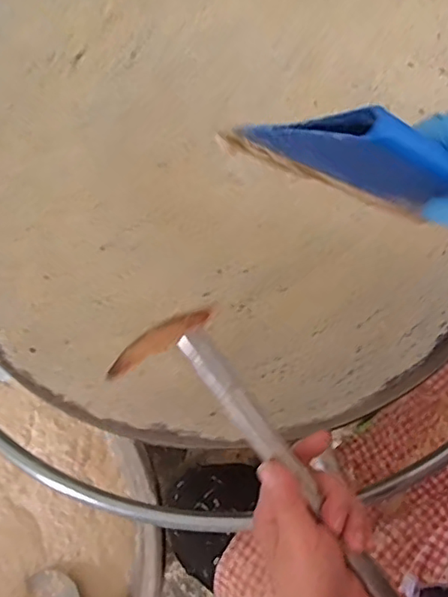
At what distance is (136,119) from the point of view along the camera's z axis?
0.600 meters

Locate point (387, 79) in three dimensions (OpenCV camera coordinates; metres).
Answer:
(0.162, -0.206, 0.569)

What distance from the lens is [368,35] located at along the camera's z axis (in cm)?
59.1

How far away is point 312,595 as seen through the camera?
0.317 metres

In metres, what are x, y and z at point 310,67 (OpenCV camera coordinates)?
(0.089, -0.217, 0.585)

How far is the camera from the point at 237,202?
0.559m

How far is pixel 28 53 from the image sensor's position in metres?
0.640

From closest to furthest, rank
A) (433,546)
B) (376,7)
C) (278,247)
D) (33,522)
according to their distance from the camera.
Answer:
(433,546) < (278,247) < (376,7) < (33,522)

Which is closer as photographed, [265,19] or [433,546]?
[433,546]

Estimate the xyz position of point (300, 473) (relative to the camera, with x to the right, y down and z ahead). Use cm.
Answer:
(5.0, 11.3, 35.7)

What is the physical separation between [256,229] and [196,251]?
58 mm

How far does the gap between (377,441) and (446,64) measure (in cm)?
38.7

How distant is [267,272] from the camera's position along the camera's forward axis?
0.530 meters

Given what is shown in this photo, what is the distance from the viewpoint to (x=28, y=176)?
602 millimetres

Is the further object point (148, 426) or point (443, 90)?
point (443, 90)

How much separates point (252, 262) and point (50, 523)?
49.7 centimetres

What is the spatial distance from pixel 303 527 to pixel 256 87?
0.424 meters

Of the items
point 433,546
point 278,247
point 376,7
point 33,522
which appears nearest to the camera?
point 433,546

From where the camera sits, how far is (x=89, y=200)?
584mm

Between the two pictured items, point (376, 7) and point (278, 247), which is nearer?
point (278, 247)

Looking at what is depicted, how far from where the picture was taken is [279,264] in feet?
1.743

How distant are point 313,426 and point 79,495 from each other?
0.228m

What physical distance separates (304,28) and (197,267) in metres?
0.261
